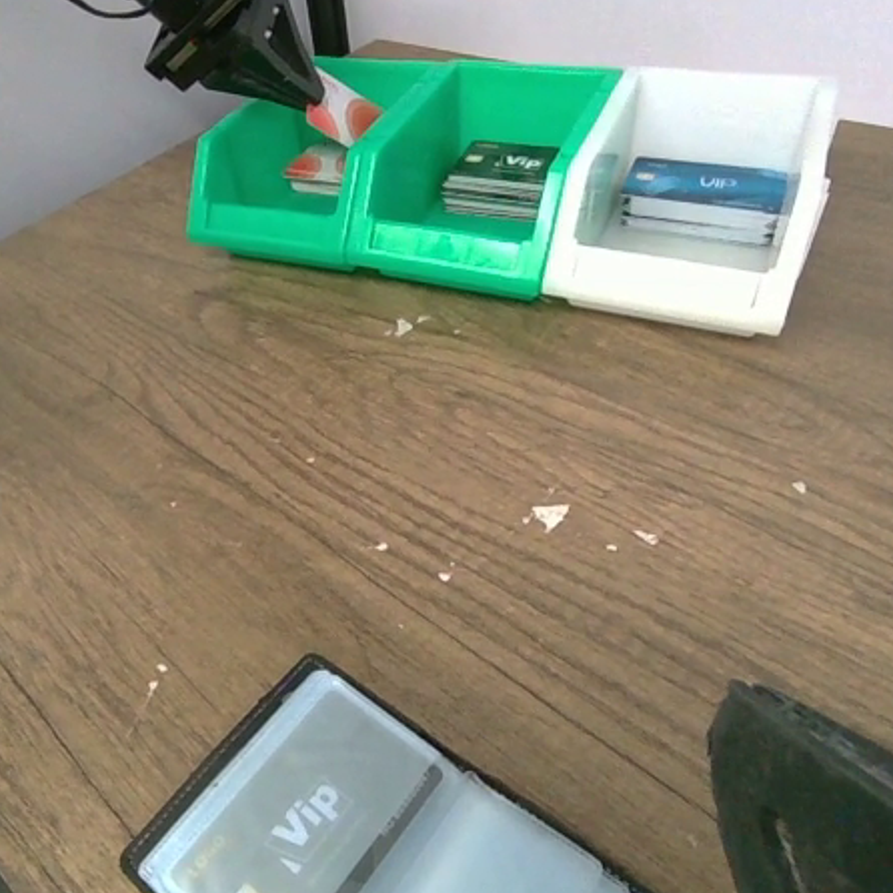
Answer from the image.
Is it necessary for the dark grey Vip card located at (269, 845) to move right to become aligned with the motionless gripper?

Yes.

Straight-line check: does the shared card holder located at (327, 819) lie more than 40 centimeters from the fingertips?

No.

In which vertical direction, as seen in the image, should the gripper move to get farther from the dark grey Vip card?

Up.

